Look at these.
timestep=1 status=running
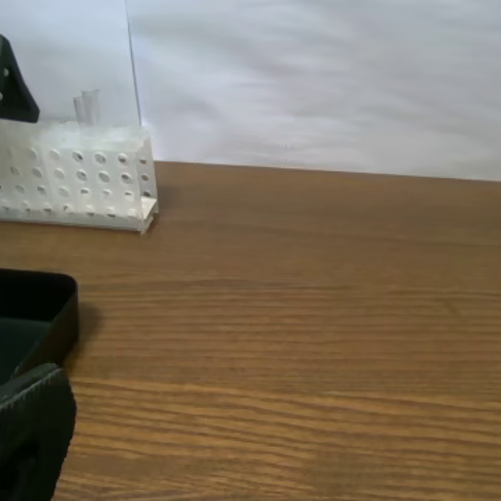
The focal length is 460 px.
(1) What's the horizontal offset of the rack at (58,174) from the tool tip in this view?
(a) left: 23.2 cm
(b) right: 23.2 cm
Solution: a
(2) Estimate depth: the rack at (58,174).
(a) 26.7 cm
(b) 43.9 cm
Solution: b
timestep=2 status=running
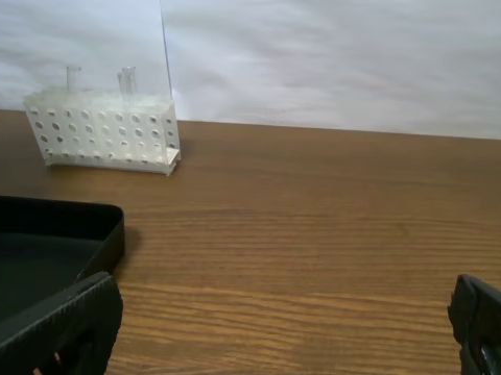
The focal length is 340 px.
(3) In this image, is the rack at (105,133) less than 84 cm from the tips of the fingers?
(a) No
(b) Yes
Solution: b
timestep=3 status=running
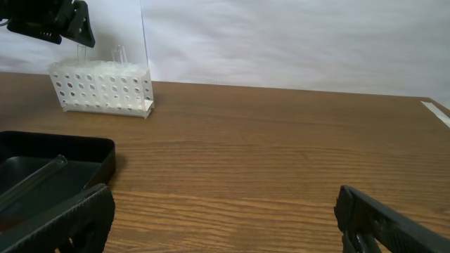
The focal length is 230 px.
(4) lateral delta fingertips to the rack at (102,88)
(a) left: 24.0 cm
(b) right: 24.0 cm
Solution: a
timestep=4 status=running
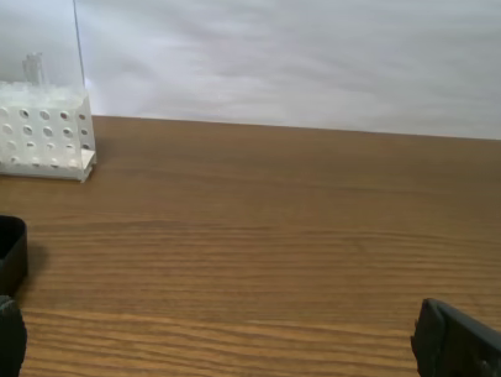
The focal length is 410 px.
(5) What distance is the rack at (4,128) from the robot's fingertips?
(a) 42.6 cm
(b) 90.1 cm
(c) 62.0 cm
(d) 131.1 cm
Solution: a
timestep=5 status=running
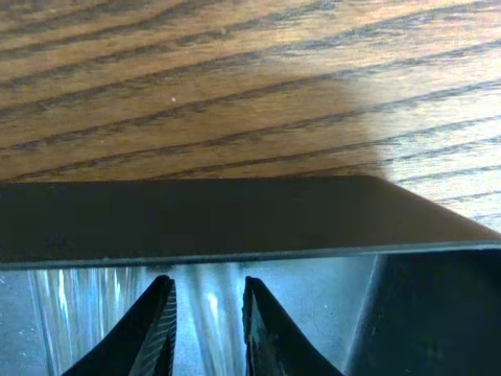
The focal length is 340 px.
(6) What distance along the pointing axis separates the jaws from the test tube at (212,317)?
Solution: 0.8 cm.
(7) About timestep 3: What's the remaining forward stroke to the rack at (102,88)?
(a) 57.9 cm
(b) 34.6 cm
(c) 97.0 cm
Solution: b
